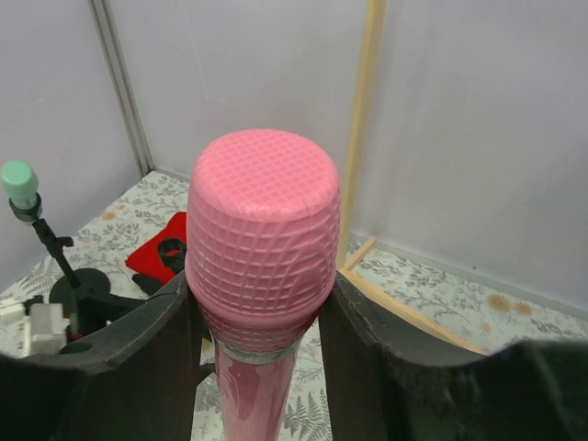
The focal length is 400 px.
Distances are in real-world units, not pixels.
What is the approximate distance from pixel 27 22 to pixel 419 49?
0.665m

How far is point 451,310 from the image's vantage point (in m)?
0.738

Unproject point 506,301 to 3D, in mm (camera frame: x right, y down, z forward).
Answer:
(389, 150, 755)

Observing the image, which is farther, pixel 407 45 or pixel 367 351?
pixel 407 45

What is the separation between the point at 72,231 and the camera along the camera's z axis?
876 millimetres

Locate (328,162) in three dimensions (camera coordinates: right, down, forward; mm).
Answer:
(8, -14, 100)

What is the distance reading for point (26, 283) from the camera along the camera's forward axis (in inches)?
29.46

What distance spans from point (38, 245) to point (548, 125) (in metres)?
0.969

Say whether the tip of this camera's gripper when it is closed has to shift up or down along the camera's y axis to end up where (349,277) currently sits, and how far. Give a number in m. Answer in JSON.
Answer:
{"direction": "down", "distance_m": 0.088}

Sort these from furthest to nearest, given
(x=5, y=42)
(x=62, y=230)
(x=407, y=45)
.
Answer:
(x=62, y=230) → (x=5, y=42) → (x=407, y=45)

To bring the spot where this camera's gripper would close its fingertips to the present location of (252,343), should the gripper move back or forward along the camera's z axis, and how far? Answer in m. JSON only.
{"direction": "back", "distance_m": 0.034}

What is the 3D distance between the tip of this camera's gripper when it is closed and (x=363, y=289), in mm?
618

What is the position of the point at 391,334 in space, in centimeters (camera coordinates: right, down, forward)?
(2.0, 2.3, 8.3)

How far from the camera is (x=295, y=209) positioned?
0.088m

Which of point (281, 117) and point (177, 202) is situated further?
point (177, 202)

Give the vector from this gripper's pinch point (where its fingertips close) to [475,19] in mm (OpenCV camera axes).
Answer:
(252, -287, 397)

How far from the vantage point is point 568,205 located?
64.5 cm

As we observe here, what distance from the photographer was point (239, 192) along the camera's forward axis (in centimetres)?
8.8

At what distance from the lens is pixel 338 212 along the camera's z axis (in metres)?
0.101

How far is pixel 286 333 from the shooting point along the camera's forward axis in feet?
0.368

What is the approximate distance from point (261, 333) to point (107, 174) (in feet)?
3.169

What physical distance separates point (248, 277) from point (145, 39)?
85.2cm

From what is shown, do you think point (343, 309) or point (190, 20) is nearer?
point (343, 309)

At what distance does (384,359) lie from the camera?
0.219 feet

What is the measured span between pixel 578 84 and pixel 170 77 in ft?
2.323

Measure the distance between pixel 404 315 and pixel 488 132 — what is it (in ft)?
1.063

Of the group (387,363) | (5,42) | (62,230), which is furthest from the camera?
(62,230)
